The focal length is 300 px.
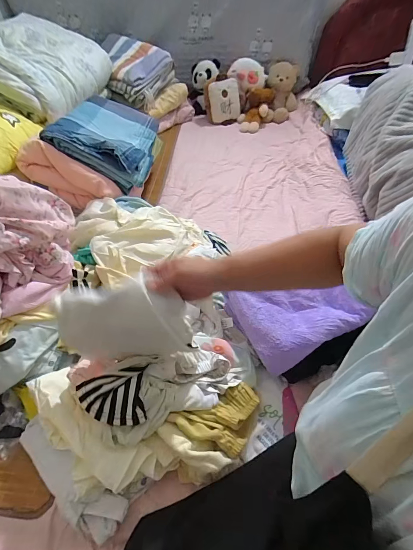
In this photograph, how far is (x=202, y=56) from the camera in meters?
1.68

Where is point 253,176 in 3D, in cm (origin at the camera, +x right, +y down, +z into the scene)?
(19.1, -39.6, 124.5)

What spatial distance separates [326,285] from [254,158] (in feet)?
3.37

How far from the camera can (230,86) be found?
58.86 inches

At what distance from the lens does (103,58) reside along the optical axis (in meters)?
1.25

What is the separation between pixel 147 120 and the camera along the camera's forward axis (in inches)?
43.68

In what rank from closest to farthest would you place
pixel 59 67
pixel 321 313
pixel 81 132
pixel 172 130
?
1. pixel 321 313
2. pixel 81 132
3. pixel 59 67
4. pixel 172 130

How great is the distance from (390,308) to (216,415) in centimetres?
36.2

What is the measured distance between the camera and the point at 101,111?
40.50 inches

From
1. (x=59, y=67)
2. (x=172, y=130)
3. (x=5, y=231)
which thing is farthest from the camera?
(x=172, y=130)

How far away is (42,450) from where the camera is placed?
0.49 meters

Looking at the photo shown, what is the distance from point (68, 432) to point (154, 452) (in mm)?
148

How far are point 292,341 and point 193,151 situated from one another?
39.81 inches

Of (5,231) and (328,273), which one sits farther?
(5,231)

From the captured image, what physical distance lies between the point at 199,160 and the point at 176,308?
983mm

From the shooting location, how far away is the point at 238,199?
1.12 metres

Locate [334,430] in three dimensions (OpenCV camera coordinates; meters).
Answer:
(0.117, 0.144, 0.272)

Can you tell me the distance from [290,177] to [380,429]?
3.663 ft

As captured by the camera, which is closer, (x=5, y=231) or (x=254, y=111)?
(x=5, y=231)

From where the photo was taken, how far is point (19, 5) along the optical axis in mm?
1540

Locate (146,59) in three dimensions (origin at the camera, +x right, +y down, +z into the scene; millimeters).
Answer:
(-254, -903, 1304)

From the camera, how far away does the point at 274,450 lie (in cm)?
45.5

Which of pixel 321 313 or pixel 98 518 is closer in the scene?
pixel 98 518
